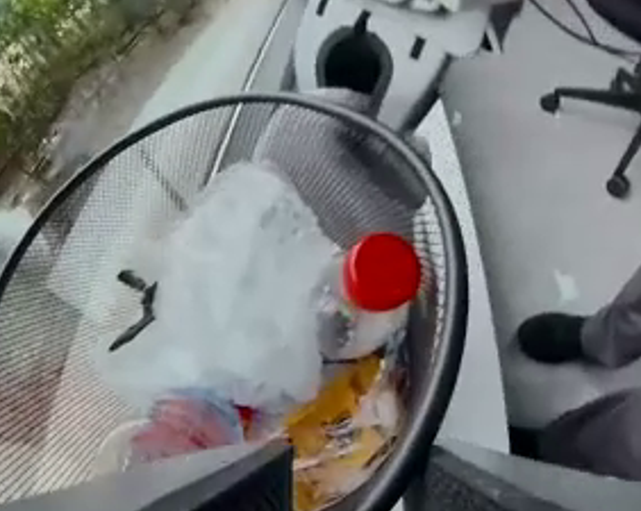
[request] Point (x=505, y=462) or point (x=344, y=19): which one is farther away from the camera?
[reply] point (x=344, y=19)
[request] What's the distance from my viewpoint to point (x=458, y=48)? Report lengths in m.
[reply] about 0.141 meters
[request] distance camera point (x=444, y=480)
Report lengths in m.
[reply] about 0.079 meters
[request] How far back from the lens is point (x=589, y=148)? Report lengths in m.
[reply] about 0.748 meters
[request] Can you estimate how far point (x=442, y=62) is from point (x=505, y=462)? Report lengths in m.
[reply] about 0.170 meters
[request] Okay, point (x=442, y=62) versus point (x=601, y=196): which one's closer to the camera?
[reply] point (x=442, y=62)
